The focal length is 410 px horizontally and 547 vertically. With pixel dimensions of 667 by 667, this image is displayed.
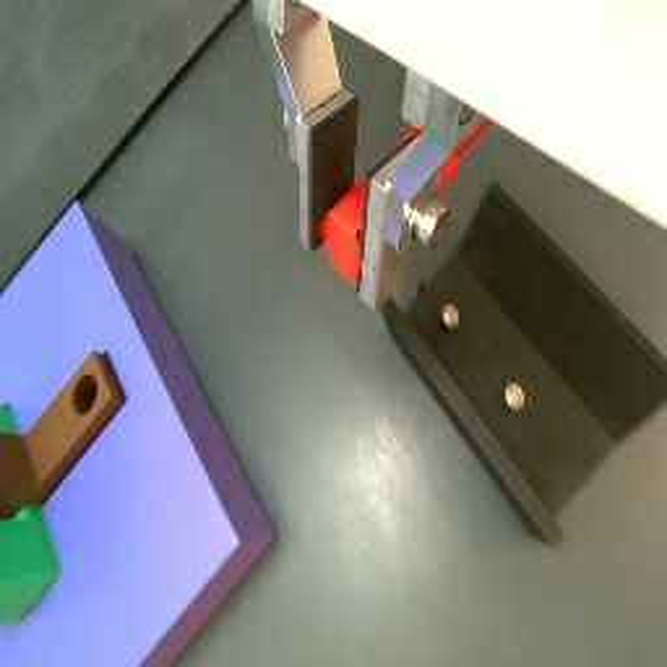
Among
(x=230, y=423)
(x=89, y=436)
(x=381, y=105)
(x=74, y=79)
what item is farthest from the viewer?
(x=74, y=79)

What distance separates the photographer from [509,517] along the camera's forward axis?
22.6 cm

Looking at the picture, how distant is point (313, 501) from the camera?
258 mm

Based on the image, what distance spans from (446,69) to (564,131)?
2.2 cm

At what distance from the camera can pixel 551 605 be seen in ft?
0.69

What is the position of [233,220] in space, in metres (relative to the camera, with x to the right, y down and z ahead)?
(-0.073, -0.069, 0.324)

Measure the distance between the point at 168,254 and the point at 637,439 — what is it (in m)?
0.33

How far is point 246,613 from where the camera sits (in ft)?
0.84

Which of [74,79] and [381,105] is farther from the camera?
[74,79]

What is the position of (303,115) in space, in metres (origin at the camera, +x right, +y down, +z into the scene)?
(-0.007, -0.054, 0.133)

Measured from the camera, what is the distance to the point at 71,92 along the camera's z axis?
1.146 feet

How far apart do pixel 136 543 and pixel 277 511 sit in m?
0.08

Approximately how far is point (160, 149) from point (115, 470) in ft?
0.73

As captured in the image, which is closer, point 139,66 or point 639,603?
point 639,603

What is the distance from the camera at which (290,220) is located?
1.013ft

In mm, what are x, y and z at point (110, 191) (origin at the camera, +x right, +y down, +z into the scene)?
(-196, -100, 370)

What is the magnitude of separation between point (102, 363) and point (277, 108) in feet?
0.66

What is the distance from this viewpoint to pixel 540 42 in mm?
61

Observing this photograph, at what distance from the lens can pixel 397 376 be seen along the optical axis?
10.25 inches

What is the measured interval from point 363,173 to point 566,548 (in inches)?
8.60

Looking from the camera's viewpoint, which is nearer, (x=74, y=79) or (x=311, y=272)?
(x=311, y=272)

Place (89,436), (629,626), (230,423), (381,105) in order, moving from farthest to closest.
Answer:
(381,105), (230,423), (89,436), (629,626)

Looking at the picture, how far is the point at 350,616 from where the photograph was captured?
0.24m
